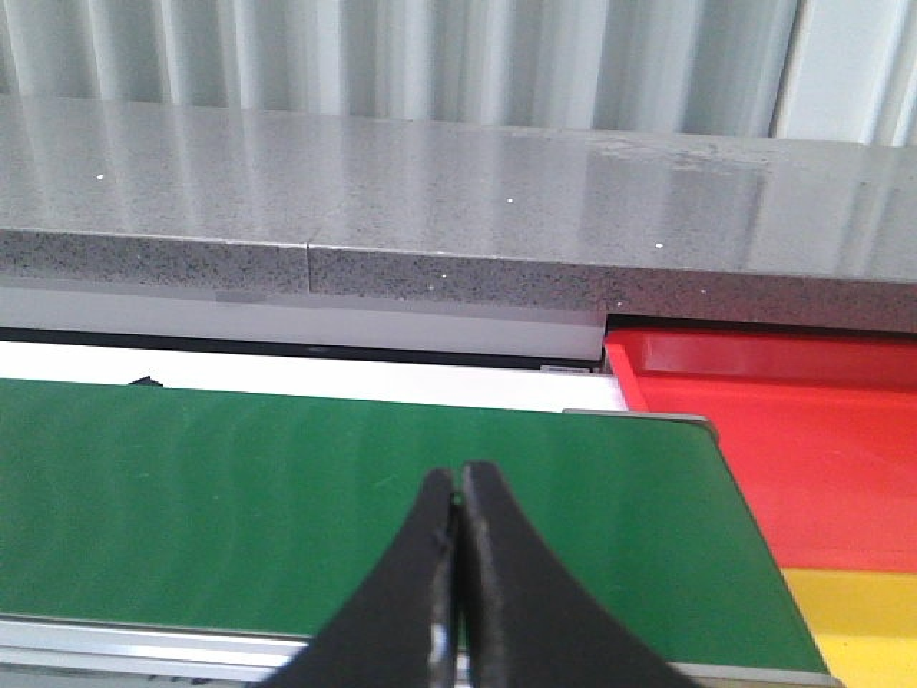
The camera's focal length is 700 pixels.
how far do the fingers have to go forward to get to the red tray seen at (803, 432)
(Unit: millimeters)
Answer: Approx. 336 mm
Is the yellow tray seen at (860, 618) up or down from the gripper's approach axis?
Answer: Down
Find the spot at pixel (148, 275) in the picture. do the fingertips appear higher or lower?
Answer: Lower
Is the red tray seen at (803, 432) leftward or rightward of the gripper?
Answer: Right
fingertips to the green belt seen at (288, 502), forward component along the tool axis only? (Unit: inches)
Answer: Approx. 5.9 in
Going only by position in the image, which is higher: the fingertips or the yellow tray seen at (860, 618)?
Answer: The fingertips
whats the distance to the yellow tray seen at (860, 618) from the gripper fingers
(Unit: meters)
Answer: Approx. 0.297 m
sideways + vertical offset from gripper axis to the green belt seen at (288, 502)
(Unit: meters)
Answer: 0.072 m left; 0.100 m down
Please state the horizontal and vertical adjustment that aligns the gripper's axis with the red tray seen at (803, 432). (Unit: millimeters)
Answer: 234 mm right; 168 mm down
